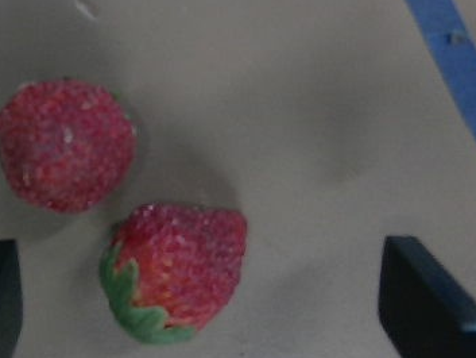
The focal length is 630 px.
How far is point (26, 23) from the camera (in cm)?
15.5
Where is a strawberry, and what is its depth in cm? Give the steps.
Position in the image: (170, 264)
Endpoints: (99, 267), (238, 281)
Apparent span = √((238 − 99)² + (281 − 267)²) = 140 px
Actual span ≈ 3.2 cm
Distance from the camera = focal length × actual span / apparent span = 630 × 3.2 / 140 = 14.4 cm
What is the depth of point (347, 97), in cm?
15.5
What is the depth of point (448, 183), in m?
0.159
